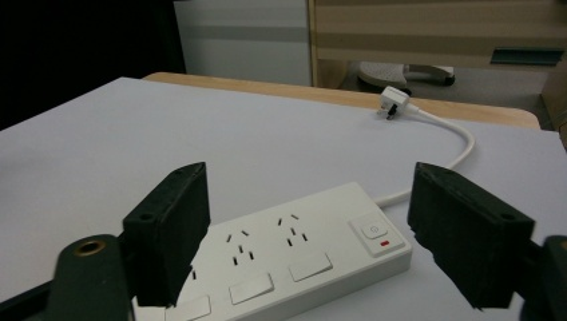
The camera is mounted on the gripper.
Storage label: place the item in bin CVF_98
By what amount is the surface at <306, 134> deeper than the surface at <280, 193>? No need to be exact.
around 89mm
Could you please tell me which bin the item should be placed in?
CVF_98
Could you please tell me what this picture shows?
It shows a white power strip with its cord and plug lying on a pale surface, seen between the dark fingers of a gripper.
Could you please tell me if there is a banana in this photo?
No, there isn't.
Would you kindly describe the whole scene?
A white power strip with several sockets and switches rests on a pale tabletop, and its white cord curves back to a plug near the far edge. Dark gripper fingers are visible on the left and right. Behind the table are wooden furniture, a grey panel and part of what looks like a chair base.
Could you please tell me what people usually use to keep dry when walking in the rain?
An umbrella or a raincoat.
